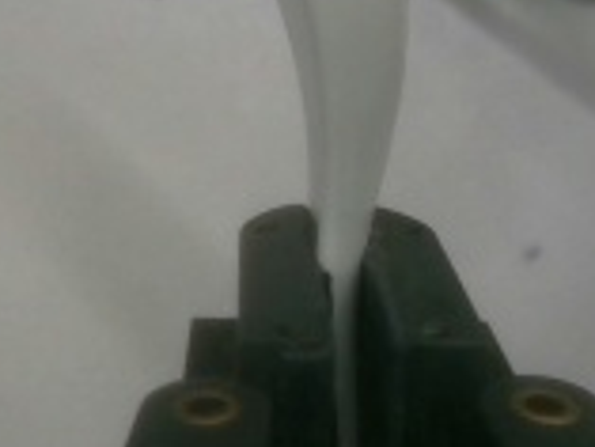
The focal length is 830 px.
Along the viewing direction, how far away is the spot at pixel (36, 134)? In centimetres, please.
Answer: Close to 20.0cm.
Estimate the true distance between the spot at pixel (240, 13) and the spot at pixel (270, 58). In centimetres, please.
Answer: Just about 1.6cm.
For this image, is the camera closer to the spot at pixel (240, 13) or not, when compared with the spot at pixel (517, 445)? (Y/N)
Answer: N
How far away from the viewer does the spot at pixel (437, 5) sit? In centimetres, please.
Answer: That's 20.7cm.
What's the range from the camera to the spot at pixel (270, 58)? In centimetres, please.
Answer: Its depth is about 20.4cm.
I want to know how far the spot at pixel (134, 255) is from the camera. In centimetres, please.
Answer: About 18.9cm from the camera.
